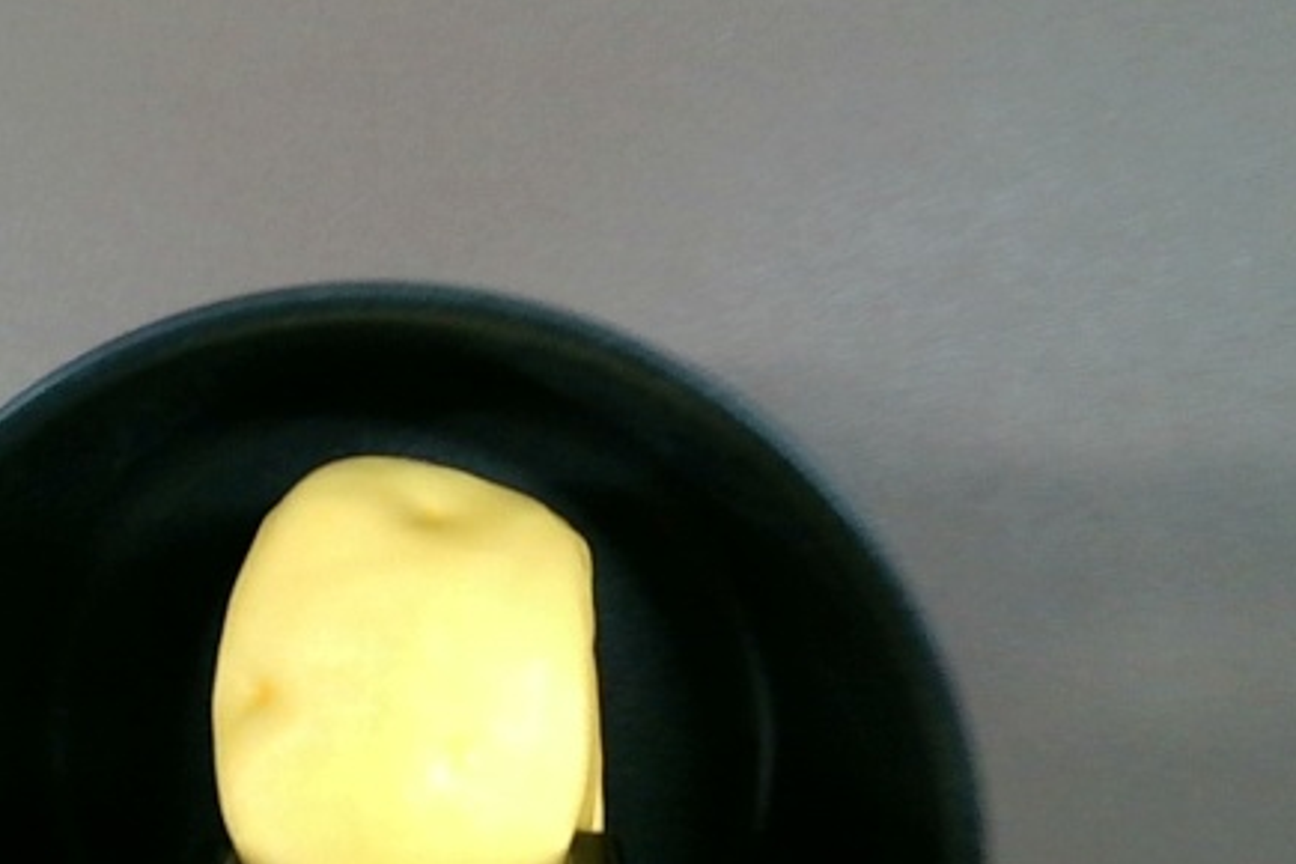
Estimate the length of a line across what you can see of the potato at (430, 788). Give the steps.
Real size ≈ 5.0 cm
Endpoints: (223, 799), (601, 780)
Apparent size = √((601 − 223)² + (799 − 780)²) = 378 px
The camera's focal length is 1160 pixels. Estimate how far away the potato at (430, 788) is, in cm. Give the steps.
Depth = focal length × real size ÷ apparent size = 1160 × 5.0 ÷ 378 = 15.3 cm
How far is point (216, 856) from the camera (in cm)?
14.9
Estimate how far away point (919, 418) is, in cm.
24.2
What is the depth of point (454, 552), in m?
0.161
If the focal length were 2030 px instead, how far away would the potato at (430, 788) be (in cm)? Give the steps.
Depth = focal length × real size ÷ apparent size = 2030 × 5.0 ÷ 378 = 26.9 cm
